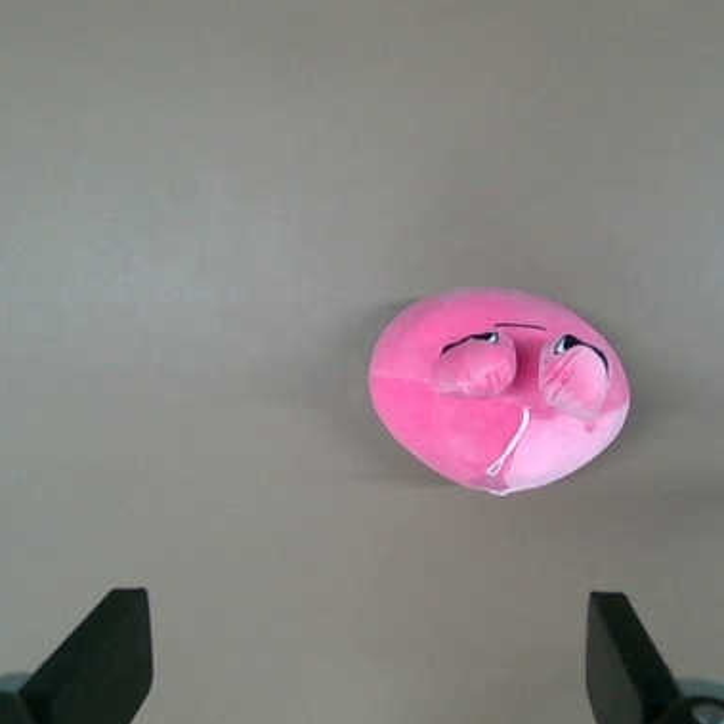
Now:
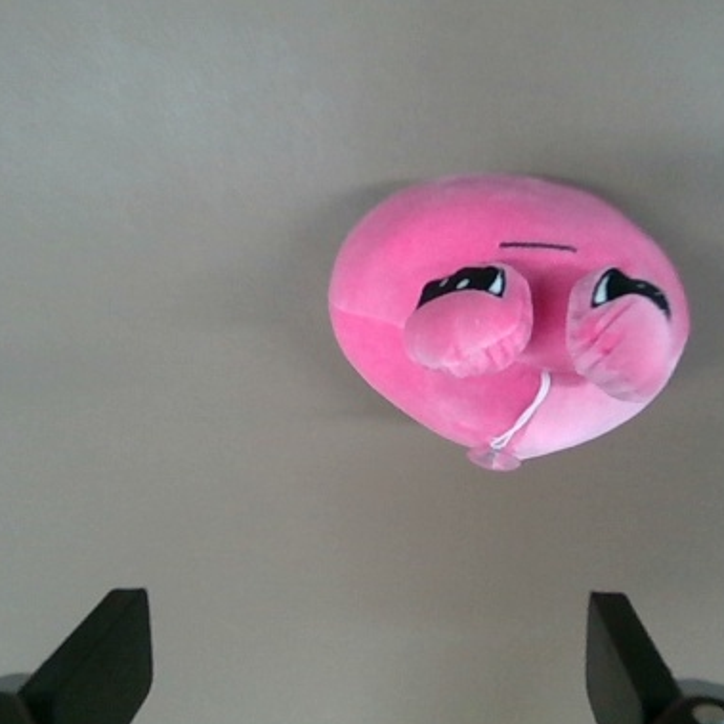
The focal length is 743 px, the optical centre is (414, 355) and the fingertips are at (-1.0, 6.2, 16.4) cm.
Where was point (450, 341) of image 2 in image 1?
[463, 368]
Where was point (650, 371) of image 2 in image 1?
[593, 392]
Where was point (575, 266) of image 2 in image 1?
[545, 338]
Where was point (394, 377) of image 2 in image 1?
[416, 426]
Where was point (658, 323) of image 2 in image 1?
[598, 364]
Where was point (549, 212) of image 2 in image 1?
[527, 306]
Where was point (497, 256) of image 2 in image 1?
[492, 329]
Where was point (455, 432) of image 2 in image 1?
[460, 467]
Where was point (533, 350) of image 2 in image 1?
[517, 391]
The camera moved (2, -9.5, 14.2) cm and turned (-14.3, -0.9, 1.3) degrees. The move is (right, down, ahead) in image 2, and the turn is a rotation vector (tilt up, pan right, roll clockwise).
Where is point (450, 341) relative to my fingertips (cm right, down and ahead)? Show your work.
Match in image 1: (463, 368)
Lens distortion: small
With the camera's turn undone = (463, 368) rotated by (14.3, 0.9, -1.3) degrees = (474, 178)
Shift in y = 178 − 341 = -163 px
Pixels from centre = 178 − 355 = -177 px
Depth = (focal length × move down − pixels from centre × move ahead) / shift = (743 × (-9.5) − (-177) × 14.2) / (-163) = (-7058.5 − (-2513.4)) / (-163) = -4545.1 / (-163) = 27.9 cm
Right of the camera = (x − centre x) × depth / focal length = (450 − 414) × 27.9 / 743 = 1.4 cm
Down from the camera = (y − centre y) × depth / focal length = (341 − 355) × 27.9 / 743 = -0.5 cm
From the fingertips = (right, down, depth) − fingertips = (1.4, -0.5, 27.9) − (-1.0, 6.2, 16.4) = (2.4, -6.7, 11.5) cm
Between the fingers? no
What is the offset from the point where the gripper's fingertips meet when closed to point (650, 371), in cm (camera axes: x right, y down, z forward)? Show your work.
Match in image 1: (593, 392)
Lens distortion: small
With the camera's turn undone = (593, 392) rotated by (14.3, 0.9, -1.3) degrees = (608, 200)
Shift in y = 200 − 371 = -171 px
Pixels from centre = 200 − 355 = -155 px
Depth = (focal length × move down − pixels from centre × move ahead) / shift = (743 × (-9.5) − (-155) × 14.2) / (-171) = (-7058.5 − (-2201)) / (-171) = -4857.5 / (-171) = 28.4 cm
Right of the camera = (x − centre x) × depth / focal length = (650 − 414) × 28.4 / 743 = 9.0 cm
Down from the camera = (y − centre y) × depth / focal length = (371 − 355) × 28.4 / 743 = 0.6 cm
From the fingertips = (right, down, depth) − fingertips = (9.0, 0.6, 28.4) − (-1.0, 6.2, 16.4) = (10.0, -5.6, 12.0) cm
Between the fingers? no
